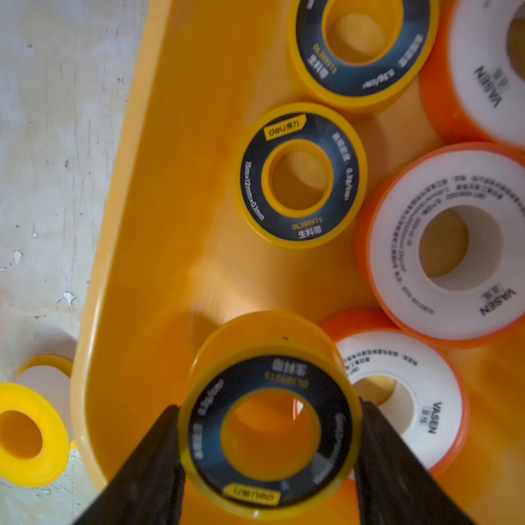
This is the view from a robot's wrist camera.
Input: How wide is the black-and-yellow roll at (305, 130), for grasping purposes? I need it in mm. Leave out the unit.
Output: 53
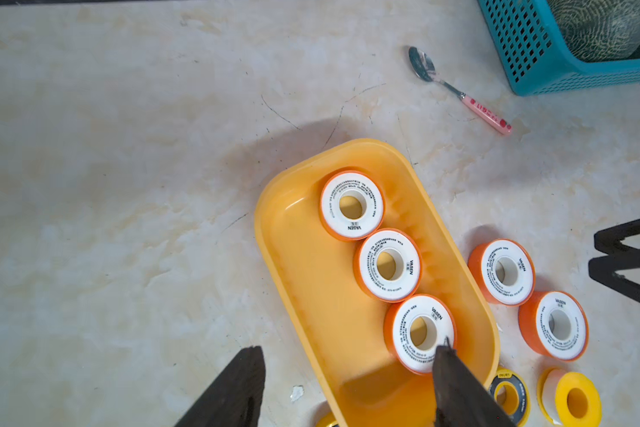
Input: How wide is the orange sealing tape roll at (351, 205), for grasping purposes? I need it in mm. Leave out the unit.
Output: 70
